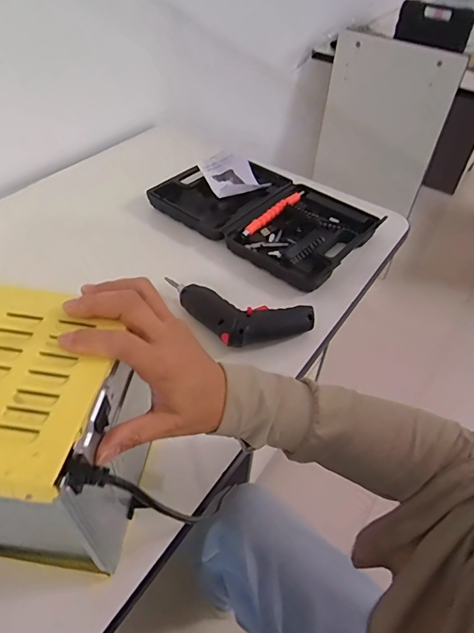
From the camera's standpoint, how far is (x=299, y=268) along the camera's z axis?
0.641 m

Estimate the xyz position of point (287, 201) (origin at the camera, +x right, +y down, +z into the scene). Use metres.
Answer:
(0.086, -0.195, 0.736)

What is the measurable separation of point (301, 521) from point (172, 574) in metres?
0.525

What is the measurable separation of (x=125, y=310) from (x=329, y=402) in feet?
0.603

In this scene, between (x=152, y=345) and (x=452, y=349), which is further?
(x=452, y=349)

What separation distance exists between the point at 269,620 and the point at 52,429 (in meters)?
0.475

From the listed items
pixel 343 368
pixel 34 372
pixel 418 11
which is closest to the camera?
pixel 34 372

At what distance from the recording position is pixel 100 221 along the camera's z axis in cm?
74.9

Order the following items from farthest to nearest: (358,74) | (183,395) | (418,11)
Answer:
(358,74) > (418,11) > (183,395)

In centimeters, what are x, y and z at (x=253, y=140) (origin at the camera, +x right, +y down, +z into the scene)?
(7.6, -80.1, 196.5)

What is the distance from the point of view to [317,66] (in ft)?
5.286

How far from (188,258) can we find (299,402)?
0.375 m

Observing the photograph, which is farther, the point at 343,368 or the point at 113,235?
the point at 343,368

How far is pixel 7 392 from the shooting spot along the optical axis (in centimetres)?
27.1

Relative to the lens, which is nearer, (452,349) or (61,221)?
(61,221)

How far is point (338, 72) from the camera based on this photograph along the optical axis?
1600 millimetres

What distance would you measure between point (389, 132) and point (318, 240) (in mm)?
1234

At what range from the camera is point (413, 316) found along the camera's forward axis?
2.204m

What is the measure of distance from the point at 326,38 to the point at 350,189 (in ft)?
2.111

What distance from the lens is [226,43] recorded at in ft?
5.644

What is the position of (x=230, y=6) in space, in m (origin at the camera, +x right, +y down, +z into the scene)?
(-0.023, -1.158, 1.611)

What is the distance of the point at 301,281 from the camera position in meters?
0.616

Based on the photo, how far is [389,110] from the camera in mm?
1588
